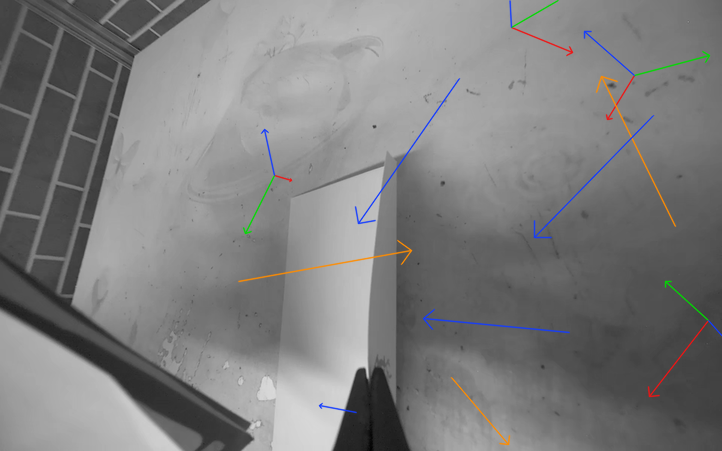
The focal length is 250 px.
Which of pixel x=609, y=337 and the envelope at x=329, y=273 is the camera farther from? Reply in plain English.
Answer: In terms of distance to the camera, between pixel x=609, y=337 and the envelope at x=329, y=273 the larger belongs to the envelope at x=329, y=273.
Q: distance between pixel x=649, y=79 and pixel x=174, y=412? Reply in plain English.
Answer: A string stretched from pixel x=649, y=79 to pixel x=174, y=412 would measure 0.263 metres.
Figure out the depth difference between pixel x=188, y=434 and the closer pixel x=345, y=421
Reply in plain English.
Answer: Taking pixel x=345, y=421 as the reference, pixel x=188, y=434 is farther away by 0.041 metres.
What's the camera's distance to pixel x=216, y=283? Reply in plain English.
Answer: The z-distance from the camera to pixel x=216, y=283 is 0.258 metres.
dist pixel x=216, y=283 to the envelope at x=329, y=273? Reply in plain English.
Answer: Pixel x=216, y=283 and the envelope at x=329, y=273 are 0.146 metres apart.
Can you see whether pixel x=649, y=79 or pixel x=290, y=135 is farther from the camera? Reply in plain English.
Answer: Checking pixel x=649, y=79 against pixel x=290, y=135, the farther from the camera turns out to be pixel x=290, y=135.
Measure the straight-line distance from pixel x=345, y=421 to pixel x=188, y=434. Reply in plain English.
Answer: The vector from pixel x=345, y=421 to pixel x=188, y=434 has a length of 0.089 metres.
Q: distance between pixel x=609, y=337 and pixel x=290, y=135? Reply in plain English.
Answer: The segment joining pixel x=609, y=337 and pixel x=290, y=135 has a length of 0.263 metres.
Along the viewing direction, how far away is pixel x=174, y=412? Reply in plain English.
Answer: Seen from the camera, pixel x=174, y=412 lies at a depth of 0.105 metres.
